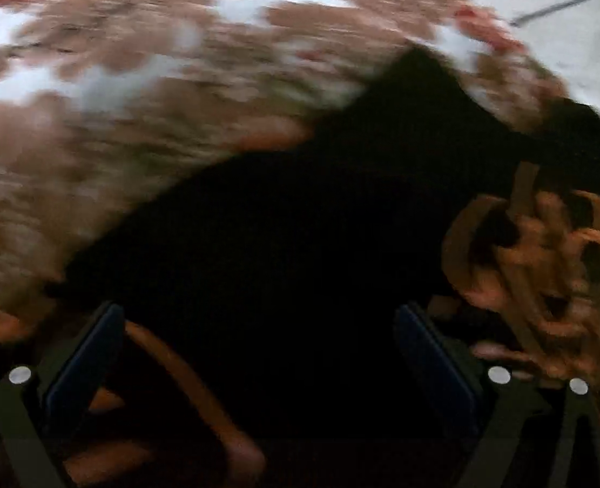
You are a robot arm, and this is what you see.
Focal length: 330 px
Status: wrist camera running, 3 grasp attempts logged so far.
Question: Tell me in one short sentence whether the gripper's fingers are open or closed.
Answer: The gripper's fingers are open.

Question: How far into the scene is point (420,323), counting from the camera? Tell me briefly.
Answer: Around 105 millimeters.

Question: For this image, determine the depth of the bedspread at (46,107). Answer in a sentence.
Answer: It's 168 millimeters away.

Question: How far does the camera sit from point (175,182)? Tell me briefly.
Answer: Approximately 171 millimeters.

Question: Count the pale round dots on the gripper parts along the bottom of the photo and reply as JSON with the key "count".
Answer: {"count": 3}

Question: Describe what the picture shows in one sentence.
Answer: A blurry, dim view shows a black item with orange-brown markings against a floral-patterned fabric, with dark gripper parts at the bottom edge.

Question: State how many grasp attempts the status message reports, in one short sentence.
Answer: The status message reports 3 grasp attempts.

